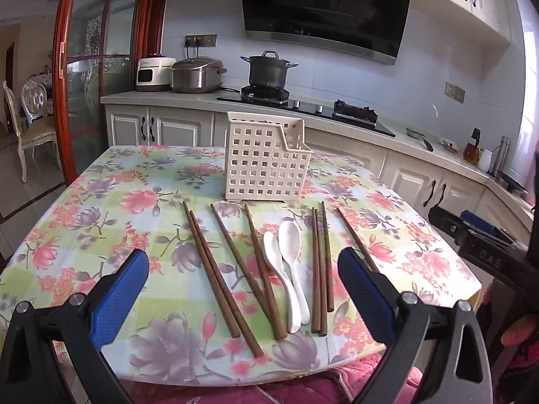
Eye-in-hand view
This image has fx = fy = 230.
Query: The white perforated utensil basket width?
[1] 147 millimetres [2] 387 millimetres [3] 238 millimetres
Result: 1
Query: Let me know the depth of the pot at x=268, y=72.
[1] 214 millimetres [2] 359 millimetres [3] 601 millimetres [4] 1007 millimetres
Result: 4
Query: Of the floral cloth at x=121, y=206 and the rice cooker, which sits deeper in the scene?
[1] the floral cloth [2] the rice cooker
Result: 2
